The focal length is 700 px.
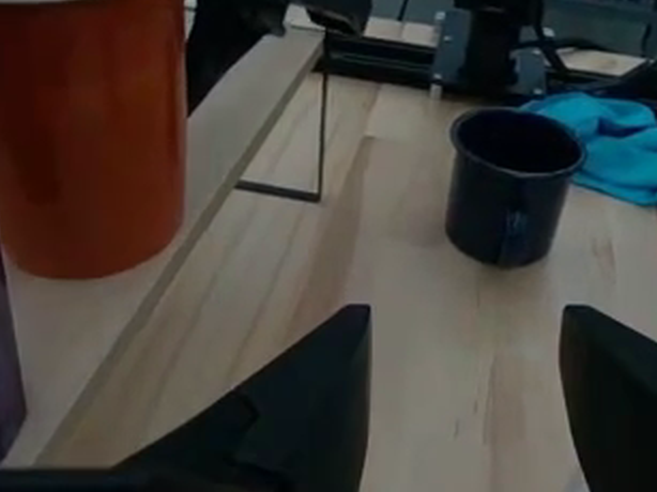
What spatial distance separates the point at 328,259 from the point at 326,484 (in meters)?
0.461

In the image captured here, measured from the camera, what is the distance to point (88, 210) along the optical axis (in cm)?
26.1

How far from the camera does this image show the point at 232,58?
0.350 metres

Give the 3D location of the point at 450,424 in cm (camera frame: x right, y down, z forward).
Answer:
(7.5, 10.9, 42.0)

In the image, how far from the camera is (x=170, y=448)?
0.065 meters

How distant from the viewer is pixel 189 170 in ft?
1.177

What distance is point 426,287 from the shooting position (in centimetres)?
51.4

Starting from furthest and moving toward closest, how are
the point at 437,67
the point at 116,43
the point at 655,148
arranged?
the point at 437,67, the point at 655,148, the point at 116,43

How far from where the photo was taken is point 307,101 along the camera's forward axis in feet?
2.388

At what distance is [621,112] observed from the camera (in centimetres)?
67.5

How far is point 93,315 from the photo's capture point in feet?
0.910

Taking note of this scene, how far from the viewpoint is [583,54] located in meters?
0.856

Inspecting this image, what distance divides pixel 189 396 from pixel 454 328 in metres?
0.182

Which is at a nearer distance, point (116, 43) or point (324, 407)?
point (324, 407)

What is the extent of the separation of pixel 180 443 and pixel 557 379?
423 millimetres

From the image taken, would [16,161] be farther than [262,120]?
No

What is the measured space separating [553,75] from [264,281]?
45.1 centimetres

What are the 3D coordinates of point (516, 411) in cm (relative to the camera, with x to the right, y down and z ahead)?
(11.9, 10.4, 42.7)

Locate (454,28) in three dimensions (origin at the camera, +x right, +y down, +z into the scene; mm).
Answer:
(144, -246, 767)

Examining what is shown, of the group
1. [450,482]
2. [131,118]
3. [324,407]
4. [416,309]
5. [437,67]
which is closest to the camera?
[324,407]

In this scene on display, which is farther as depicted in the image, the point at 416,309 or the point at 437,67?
the point at 437,67

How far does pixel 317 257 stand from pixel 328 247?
17mm

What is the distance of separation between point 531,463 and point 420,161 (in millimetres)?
329
